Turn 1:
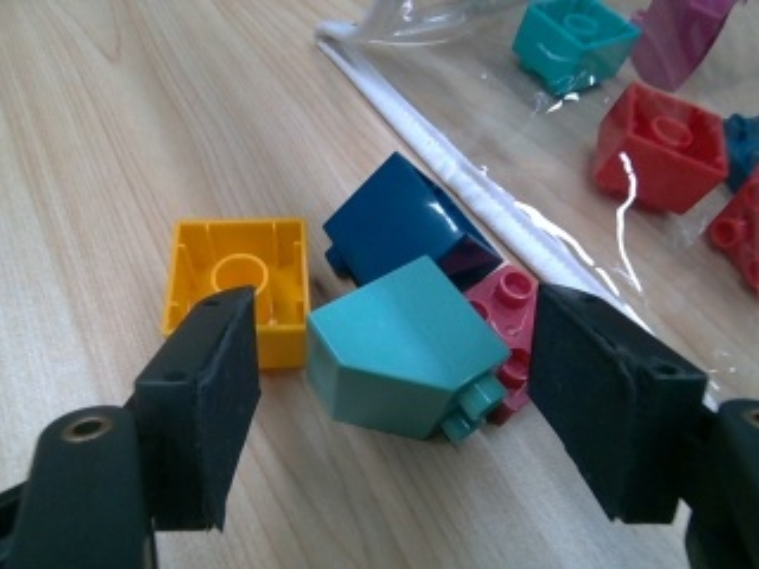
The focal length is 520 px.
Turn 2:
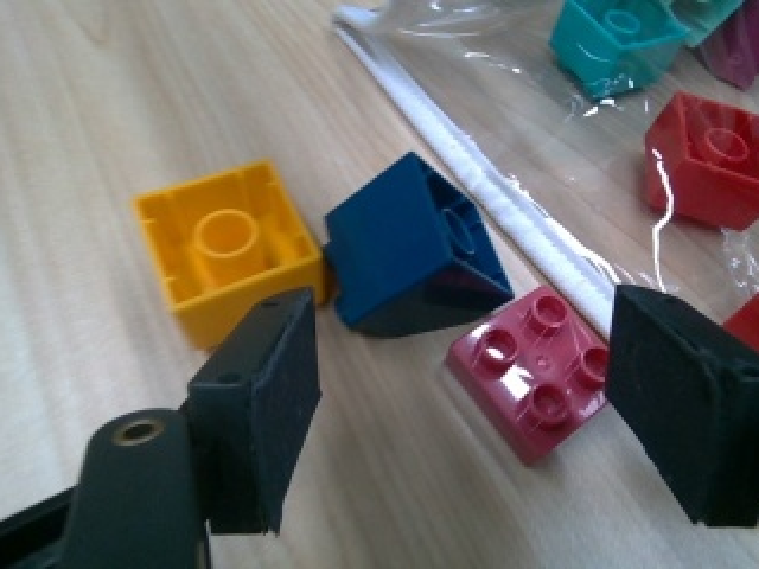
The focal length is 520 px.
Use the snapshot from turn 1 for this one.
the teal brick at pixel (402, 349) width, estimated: 1.6 in.
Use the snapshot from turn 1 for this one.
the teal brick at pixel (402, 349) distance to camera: 4.0 in.
